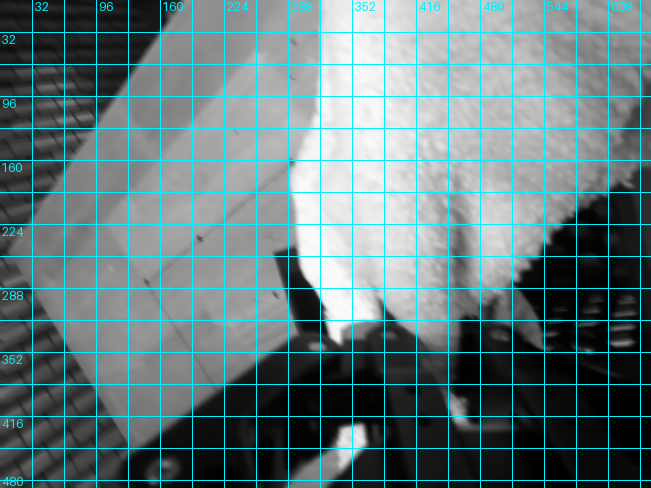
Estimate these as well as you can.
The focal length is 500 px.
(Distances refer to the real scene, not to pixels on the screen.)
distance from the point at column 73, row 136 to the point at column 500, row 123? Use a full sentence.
distance from the point at column 73, row 136 to the point at column 500, row 123 is roughly 42.9 in

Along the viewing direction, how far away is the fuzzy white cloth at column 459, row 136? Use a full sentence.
In camera coordinates, the fuzzy white cloth at column 459, row 136 has a depth of 4.7 in.

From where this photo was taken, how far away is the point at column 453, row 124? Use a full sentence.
The depth of the point at column 453, row 124 is 4.7 in.

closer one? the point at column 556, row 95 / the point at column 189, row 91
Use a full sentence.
In the comparison between the point at column 556, row 95 and the point at column 189, row 91, the closer to the camera is the point at column 556, row 95.

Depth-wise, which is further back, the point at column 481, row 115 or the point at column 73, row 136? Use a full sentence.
In this photo, of the point at column 481, row 115 and the point at column 73, row 136, the more distant one is the point at column 73, row 136.

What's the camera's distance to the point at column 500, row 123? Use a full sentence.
In camera coordinates, the point at column 500, row 123 has a depth of 4.6 in.

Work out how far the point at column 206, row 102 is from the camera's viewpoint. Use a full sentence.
The image puts the point at column 206, row 102 at a depth of 15.0 in.

